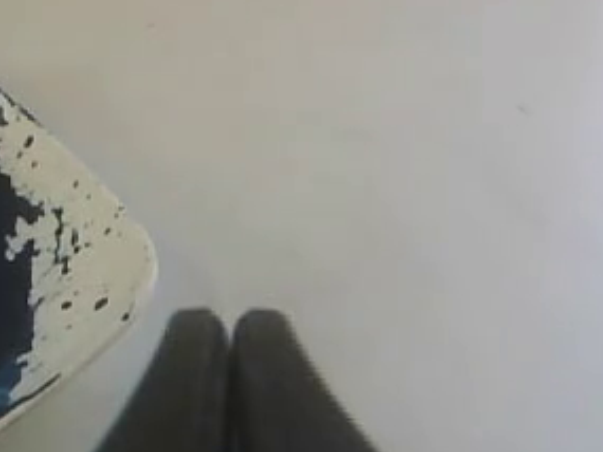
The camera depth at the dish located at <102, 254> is 0.348 metres.
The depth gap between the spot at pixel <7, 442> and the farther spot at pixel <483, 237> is 0.069 metres.
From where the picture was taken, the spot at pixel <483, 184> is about 0.407 metres away.
